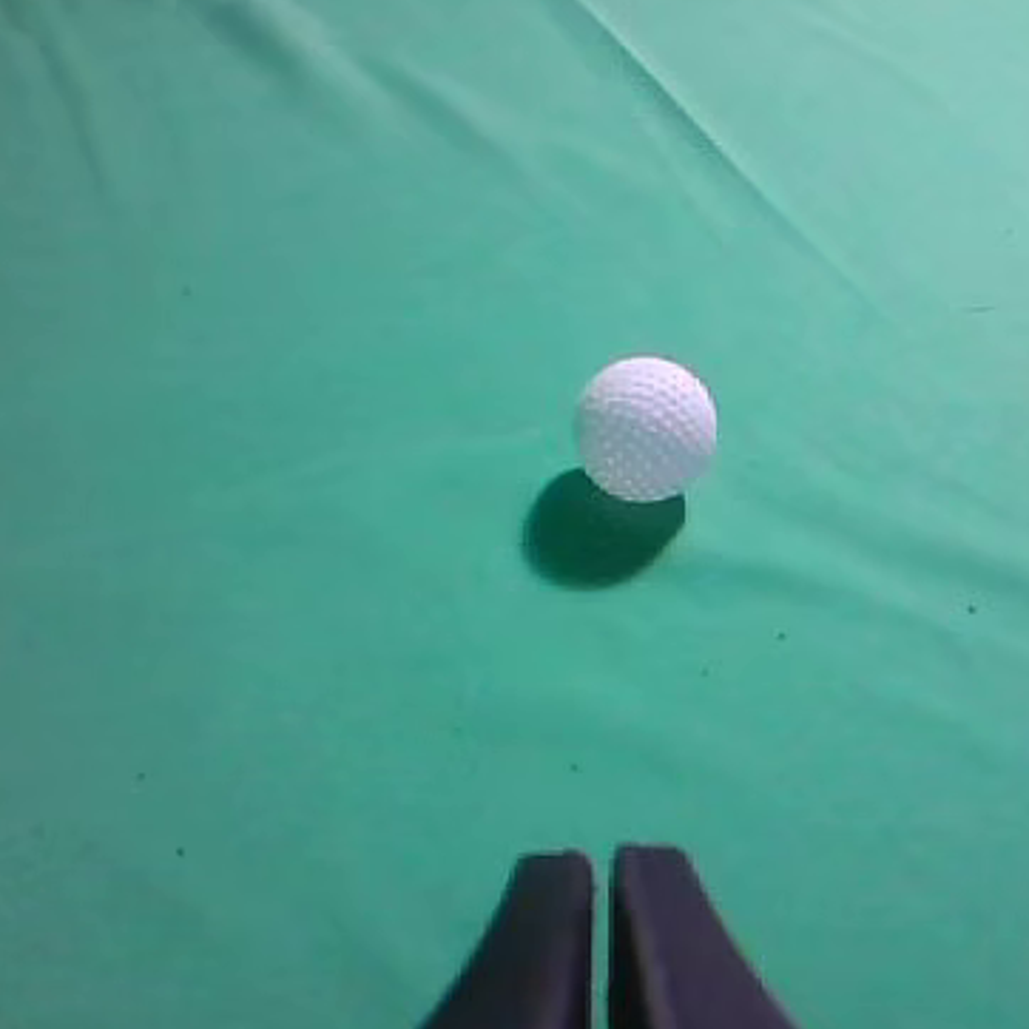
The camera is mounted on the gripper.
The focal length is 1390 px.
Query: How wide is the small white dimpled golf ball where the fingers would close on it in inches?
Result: Around 1.4 inches
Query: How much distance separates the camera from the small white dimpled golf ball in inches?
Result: Around 14.5 inches
